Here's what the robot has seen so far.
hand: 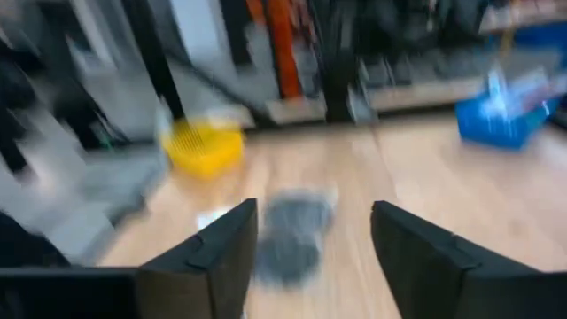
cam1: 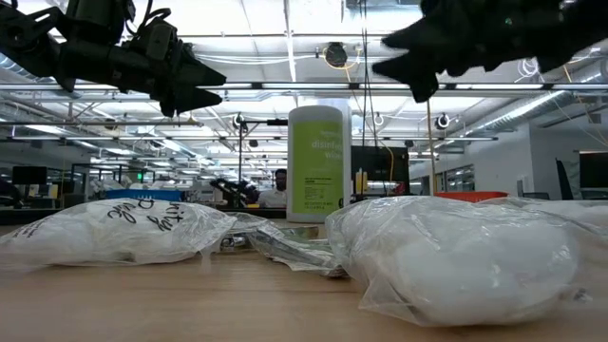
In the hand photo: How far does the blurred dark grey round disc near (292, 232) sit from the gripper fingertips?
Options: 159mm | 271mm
271mm
